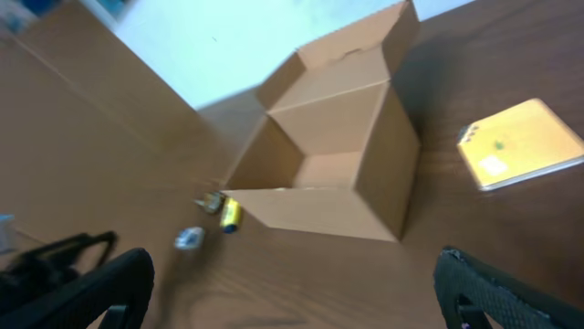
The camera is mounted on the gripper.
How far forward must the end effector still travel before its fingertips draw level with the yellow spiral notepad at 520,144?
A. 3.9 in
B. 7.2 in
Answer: B
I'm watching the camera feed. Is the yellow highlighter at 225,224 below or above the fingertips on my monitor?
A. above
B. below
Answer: A
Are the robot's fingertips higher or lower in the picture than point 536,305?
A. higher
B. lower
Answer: A
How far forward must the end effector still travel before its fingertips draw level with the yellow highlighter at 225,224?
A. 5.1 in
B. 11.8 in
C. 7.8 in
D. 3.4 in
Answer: B
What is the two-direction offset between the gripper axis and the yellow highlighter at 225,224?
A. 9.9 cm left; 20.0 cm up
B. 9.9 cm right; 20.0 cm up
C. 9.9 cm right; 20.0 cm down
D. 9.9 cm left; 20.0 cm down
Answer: D
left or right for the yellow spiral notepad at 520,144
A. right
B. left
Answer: A
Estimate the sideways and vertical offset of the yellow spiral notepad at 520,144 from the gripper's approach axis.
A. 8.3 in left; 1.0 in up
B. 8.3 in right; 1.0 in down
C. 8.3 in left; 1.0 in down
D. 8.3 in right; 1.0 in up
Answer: B
